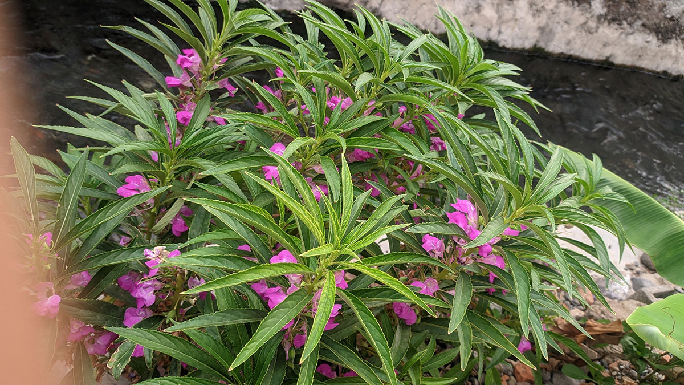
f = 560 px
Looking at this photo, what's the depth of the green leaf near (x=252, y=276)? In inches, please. 17.0 inches.
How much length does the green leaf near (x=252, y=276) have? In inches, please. 3.9 inches.
